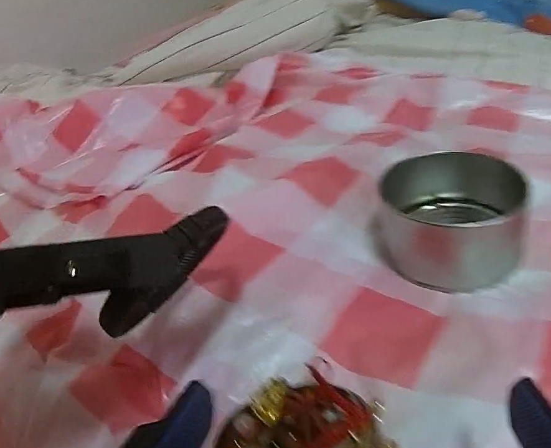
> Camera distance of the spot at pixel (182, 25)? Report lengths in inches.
27.3
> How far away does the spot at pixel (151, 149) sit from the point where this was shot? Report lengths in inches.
15.3
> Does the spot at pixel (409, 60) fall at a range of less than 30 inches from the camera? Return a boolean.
True
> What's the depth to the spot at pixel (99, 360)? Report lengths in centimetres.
20.2
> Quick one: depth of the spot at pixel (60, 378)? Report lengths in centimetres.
19.6
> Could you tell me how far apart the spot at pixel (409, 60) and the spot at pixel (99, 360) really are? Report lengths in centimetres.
67.7
